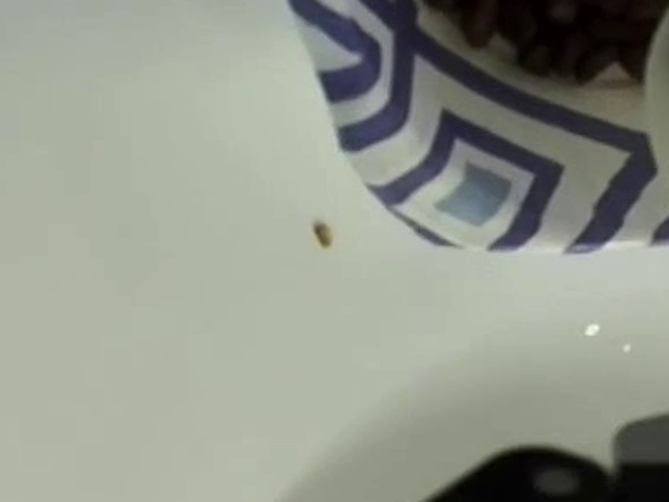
am i right that the spot at <386, 338> is further from camera than the spot at <559, 160> Answer: Yes
Give the depth of the spot at <471, 14> relative to the camera. I need it in metres. Answer: About 0.223 meters
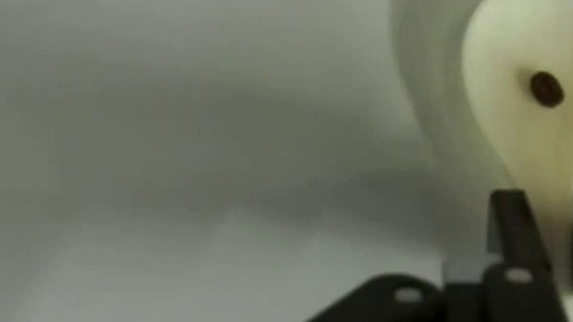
Give the depth of the spot at <247, 159> relative to the camera. I need it in metres. Answer: About 0.185 meters
